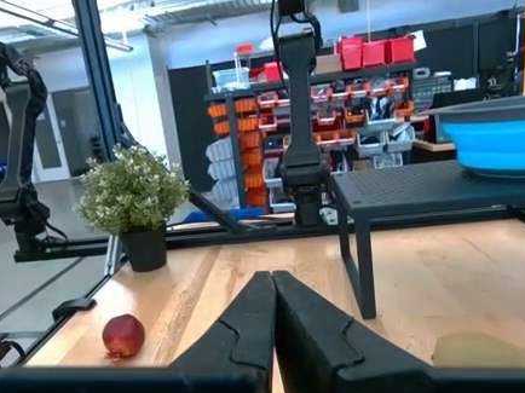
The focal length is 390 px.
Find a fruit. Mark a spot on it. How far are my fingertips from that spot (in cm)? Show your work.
Where the fingertips would meet: at (269, 285), depth ~ 10.9 cm
Fruit: at (123, 334), depth ~ 43.5 cm
Forward = object depth - fingertip depth = 43.5 - 10.9 = 32.6 cm
Right of the fingertips ~ -13.1 cm
Down from the fingertips ~ 11.0 cm
Distance = sqrt(forward**2 + right**2 + down**2) = sqrt(32.6**2 + (-13.1)**2 + 11.0**2) = 36.8 cm
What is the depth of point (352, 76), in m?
2.256
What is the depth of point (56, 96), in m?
4.865
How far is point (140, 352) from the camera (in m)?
0.450
